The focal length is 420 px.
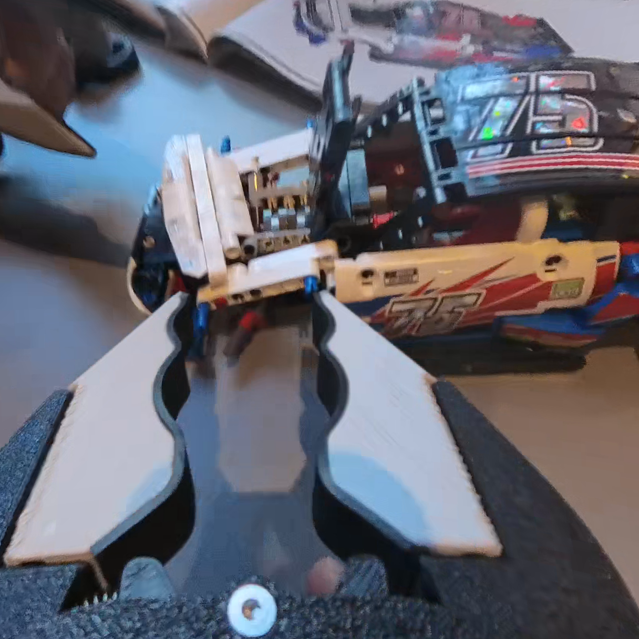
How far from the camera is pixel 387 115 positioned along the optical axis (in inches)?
7.80

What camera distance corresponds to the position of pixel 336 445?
8.0cm

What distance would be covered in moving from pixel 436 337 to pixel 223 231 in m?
0.103

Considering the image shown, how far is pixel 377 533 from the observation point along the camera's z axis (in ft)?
0.217

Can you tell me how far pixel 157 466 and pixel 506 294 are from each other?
0.470ft

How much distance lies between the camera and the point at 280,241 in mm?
191

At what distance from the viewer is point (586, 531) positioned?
72 millimetres

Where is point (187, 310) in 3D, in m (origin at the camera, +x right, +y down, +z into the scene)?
(-0.041, -0.003, 0.123)

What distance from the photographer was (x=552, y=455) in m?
0.174

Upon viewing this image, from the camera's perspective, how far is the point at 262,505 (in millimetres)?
165

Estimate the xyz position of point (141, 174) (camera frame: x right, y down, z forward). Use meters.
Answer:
(-0.124, -0.099, 0.279)

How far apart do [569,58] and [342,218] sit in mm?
108

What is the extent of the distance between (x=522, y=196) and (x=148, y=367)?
0.130 m

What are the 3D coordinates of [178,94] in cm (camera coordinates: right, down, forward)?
(-11.3, -17.5, 32.6)

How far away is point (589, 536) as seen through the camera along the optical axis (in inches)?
2.81

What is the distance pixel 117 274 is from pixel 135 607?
21.8 centimetres

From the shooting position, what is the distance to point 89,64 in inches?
12.97
